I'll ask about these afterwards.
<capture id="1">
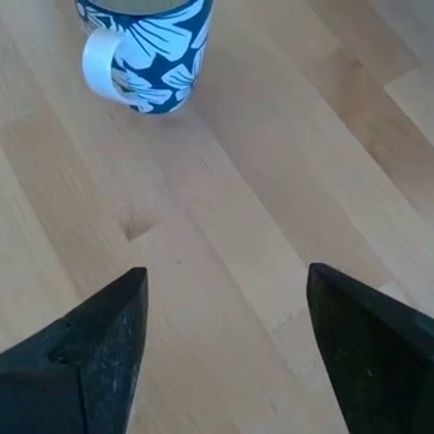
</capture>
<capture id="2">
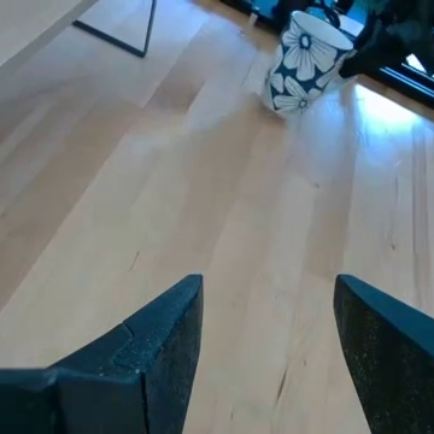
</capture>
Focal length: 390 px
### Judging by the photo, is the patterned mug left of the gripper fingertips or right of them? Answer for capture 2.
right

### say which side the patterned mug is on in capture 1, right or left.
left

